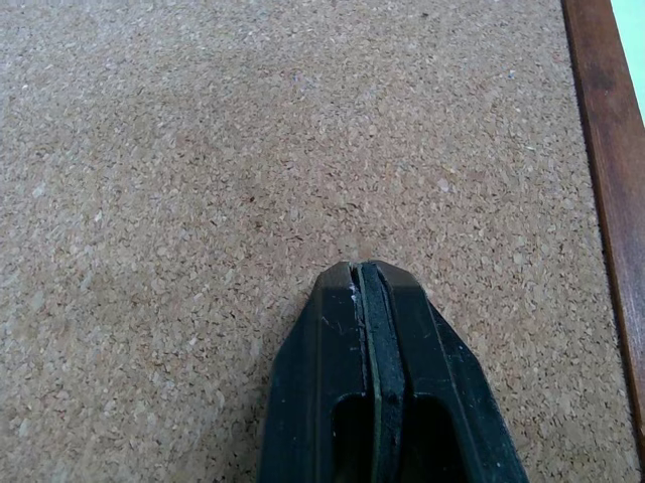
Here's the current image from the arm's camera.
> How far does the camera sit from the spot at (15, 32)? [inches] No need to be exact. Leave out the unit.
7
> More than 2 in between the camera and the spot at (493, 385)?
yes
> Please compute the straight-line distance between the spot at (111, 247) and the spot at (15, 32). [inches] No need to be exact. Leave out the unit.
5
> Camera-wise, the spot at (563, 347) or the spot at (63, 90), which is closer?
spot at (563, 347)
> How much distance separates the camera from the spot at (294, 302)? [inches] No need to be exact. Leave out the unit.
4
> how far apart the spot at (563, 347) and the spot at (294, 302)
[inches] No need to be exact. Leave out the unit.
3
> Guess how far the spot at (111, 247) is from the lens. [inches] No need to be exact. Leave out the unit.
5
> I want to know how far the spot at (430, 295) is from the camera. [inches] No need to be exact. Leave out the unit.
4
